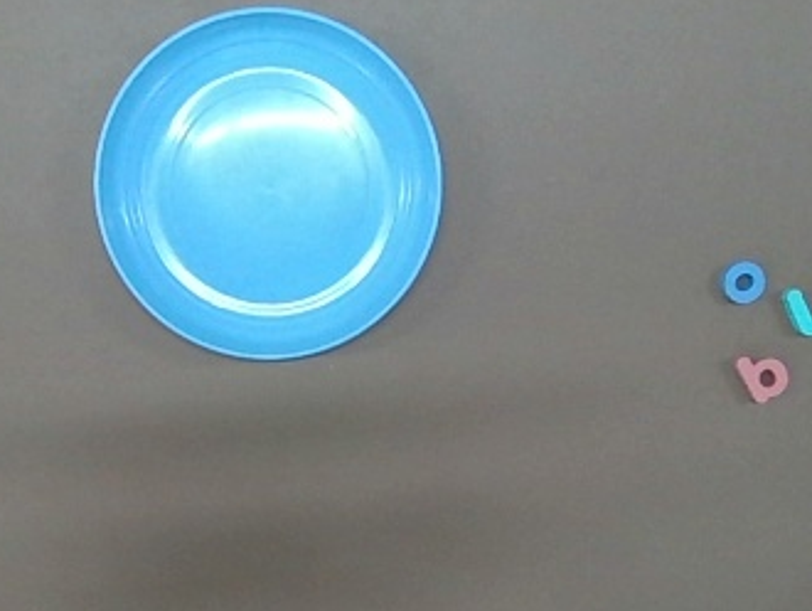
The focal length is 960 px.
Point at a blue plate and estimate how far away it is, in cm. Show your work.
Pixel: (266, 166)
Opposite edges: (269, 8), (269, 358)
Size in the image = 358 - 8 = 350 px
True size ≈ 19.8 cm
Distance from the camera = focal length × true size / size in the image = 960 × 19.8 / 350 = 54.3 cm
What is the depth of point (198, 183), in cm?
56.2
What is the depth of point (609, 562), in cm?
60.2
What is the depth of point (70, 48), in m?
0.554
